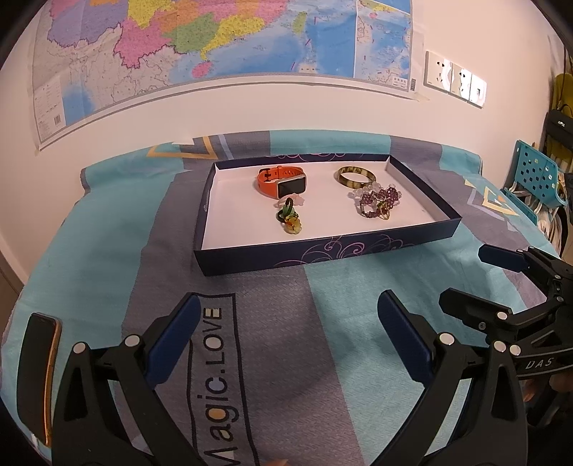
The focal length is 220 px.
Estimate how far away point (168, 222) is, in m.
0.240
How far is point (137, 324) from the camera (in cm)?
14.0
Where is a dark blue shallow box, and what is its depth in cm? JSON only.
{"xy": [239, 235], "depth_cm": 22.5}
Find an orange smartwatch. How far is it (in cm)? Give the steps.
Location: (279, 181)
Opposite edges: (258, 186), (305, 177)
Apparent size = √((305 − 258)² + (186 − 177)²) = 48 px
Physical size ≈ 6.2 cm
Depth = focal length × physical size / apparent size = 220 × 6.2 / 48 = 28.4 cm
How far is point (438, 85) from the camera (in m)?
0.334
